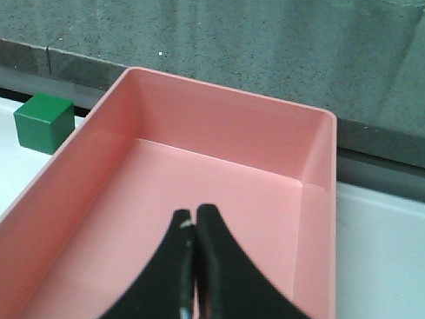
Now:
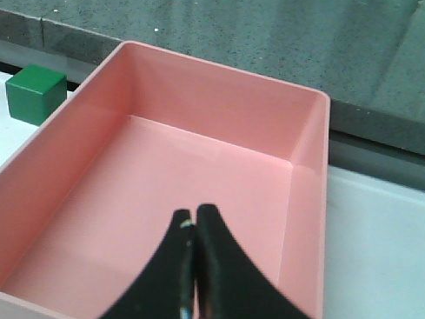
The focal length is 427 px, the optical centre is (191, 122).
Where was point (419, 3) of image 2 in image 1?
[424, 10]
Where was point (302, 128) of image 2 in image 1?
[310, 147]
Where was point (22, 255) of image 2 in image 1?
[34, 289]
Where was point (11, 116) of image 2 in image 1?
[21, 144]
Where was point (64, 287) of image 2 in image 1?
out of view
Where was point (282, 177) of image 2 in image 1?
[292, 197]
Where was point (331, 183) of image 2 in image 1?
[343, 201]
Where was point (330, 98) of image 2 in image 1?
[337, 117]
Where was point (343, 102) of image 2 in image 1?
[350, 120]
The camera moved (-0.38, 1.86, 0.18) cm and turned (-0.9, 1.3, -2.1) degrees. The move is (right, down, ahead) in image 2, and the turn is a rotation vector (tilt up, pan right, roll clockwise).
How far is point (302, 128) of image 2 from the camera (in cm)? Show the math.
Match in image 1: (310, 147)
Lens distortion: small
Corrected for the turn = (310, 147) rotated by (0.9, -1.3, 2.1) degrees = (299, 144)
Disparity in y = 144 - 128 = 16 px
Pixels from centre = 144 - 122 = 22 px
Depth = (focal length * move down - pixels from centre * move ahead) / disparity = (427 * 1.86 - 22 * 0.18) / 16 = (794.22 - 3.96) / 16 = 790.26 / 16 = 49.4 cm
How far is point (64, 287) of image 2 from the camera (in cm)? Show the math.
Match in image 1: out of view, so can't triangulate
Depth by eye ≈ 34.9 cm
